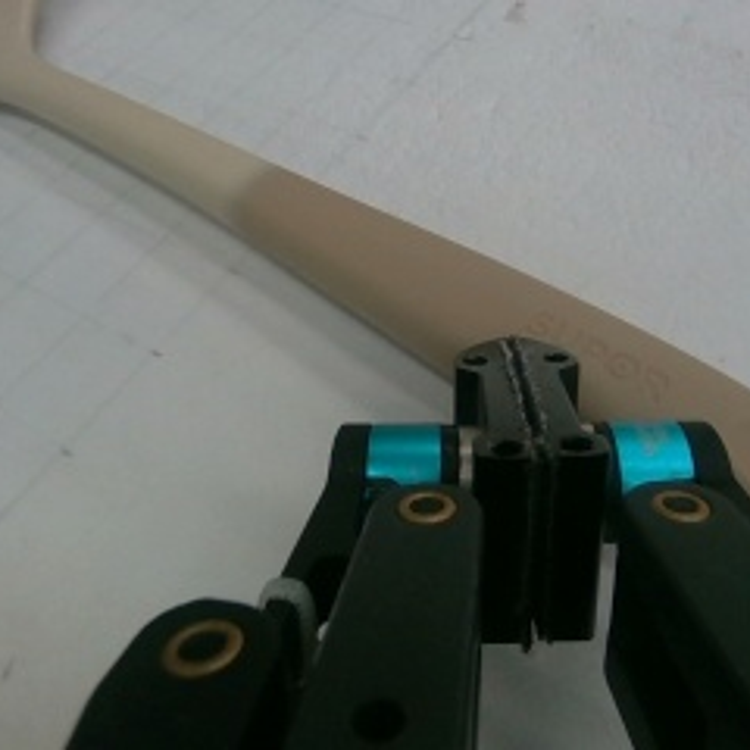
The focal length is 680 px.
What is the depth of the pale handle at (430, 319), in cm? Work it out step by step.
Physical size ≈ 1.9 cm
Opposite edges: (413, 356), (464, 252)
Size in pixels = √((464 - 413)² + (356 - 252)²) = 116 px
Distance from the camera = focal length · physical size / size in pixels = 680 · 1.9 / 116 = 11.1 cm
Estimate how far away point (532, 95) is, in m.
0.166
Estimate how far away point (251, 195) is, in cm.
14.2
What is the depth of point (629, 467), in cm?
7.8
